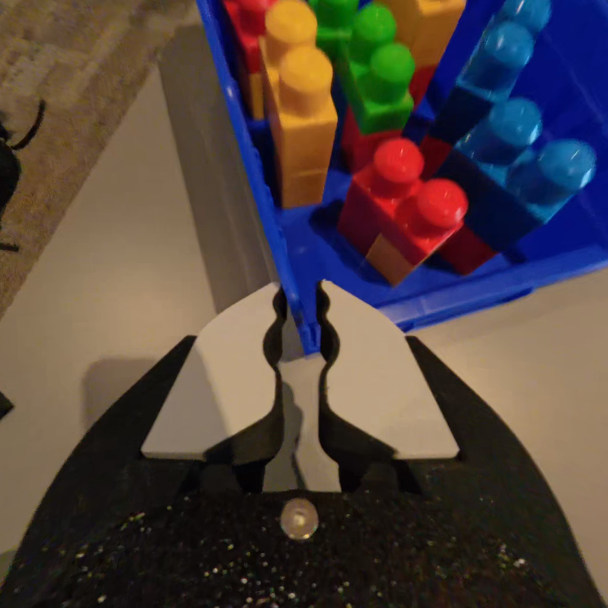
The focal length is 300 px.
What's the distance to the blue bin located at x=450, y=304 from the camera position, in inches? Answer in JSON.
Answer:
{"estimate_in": 6.5}
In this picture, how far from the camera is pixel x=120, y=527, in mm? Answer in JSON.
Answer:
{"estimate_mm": 50}
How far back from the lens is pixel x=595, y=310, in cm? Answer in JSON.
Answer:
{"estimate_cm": 23.2}
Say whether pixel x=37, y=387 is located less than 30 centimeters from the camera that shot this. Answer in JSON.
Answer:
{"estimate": true}
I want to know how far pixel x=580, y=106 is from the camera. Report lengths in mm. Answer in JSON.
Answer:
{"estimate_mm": 185}
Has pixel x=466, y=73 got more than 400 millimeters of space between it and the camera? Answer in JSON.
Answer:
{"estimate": false}
